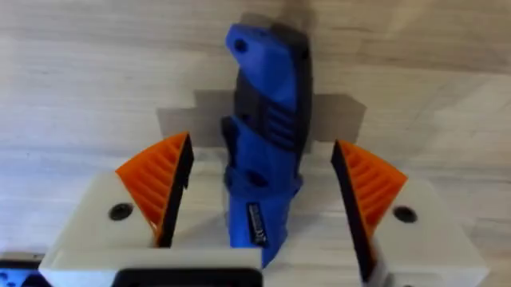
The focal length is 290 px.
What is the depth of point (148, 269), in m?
0.097
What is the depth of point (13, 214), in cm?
28.2
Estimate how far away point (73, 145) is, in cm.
23.1
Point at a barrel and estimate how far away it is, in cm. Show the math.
Position in the image: (263, 143)
Edge pixels: (225, 141), (305, 146)
Apparent span = √((305 - 225)² + (146 - 141)²) = 80 px
Actual span ≈ 5.2 cm
Distance = focal length · actual span / apparent span = 290 · 5.2 / 80 = 18.9 cm
